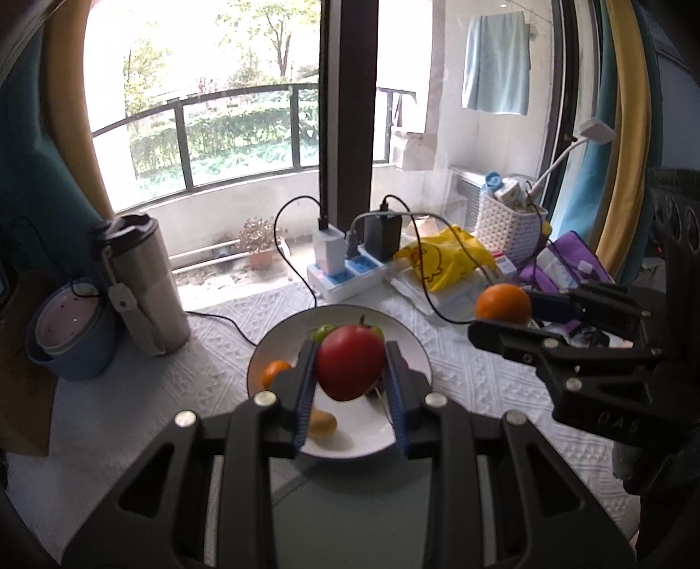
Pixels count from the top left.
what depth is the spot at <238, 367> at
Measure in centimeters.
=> 27.3 cm.
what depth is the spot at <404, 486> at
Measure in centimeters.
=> 17.4 cm.
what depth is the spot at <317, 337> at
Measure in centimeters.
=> 27.7 cm.
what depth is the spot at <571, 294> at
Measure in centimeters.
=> 12.4 cm.
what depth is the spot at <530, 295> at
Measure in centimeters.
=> 14.0 cm.
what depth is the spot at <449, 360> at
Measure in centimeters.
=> 28.4 cm.
